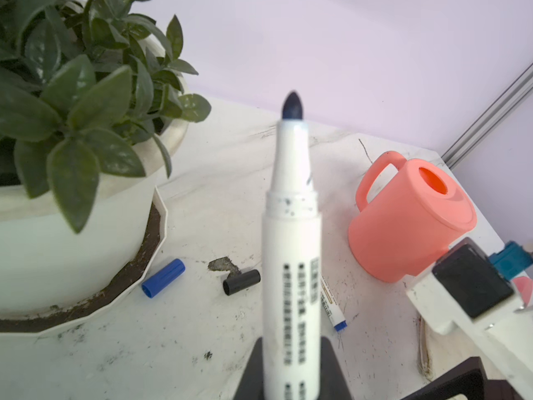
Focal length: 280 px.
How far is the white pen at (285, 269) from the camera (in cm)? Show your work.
True span: about 1.2 cm
Edge pixels: (262, 269), (320, 269)
Span in pixels = 320 - 262 = 58 px
Depth = focal length * true span / span in pixels = 280 * 1.2 / 58 = 5.8 cm
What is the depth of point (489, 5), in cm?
45.4
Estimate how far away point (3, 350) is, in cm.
17.6
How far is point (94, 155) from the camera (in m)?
0.09
